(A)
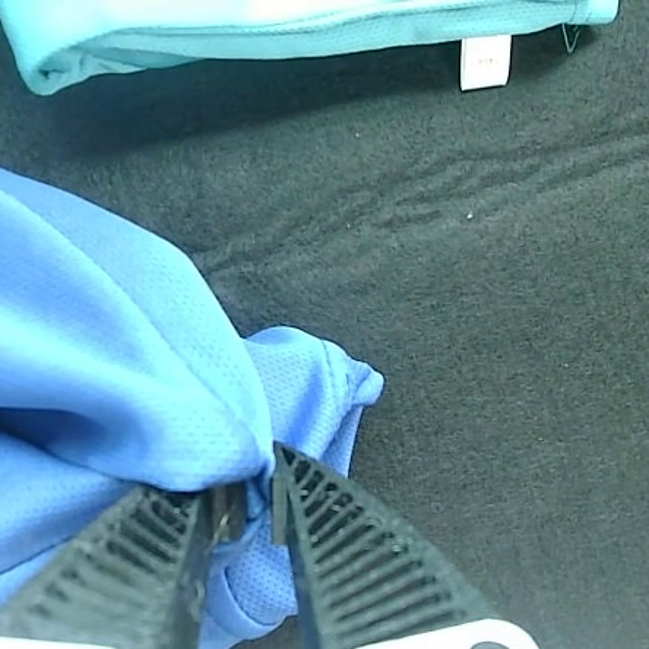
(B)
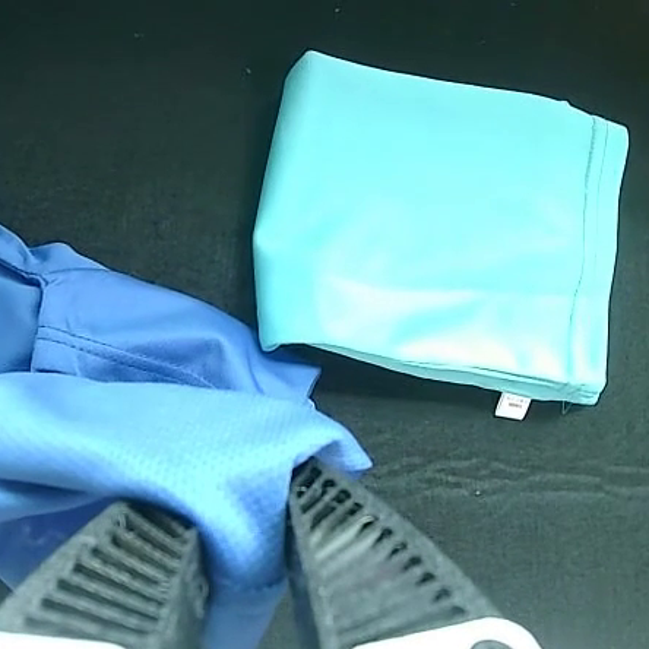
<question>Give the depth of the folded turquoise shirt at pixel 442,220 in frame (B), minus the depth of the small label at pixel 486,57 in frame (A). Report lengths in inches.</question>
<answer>4.7 inches.</answer>
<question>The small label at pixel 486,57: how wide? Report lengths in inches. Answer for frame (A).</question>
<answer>Approximately 0.6 inches.</answer>
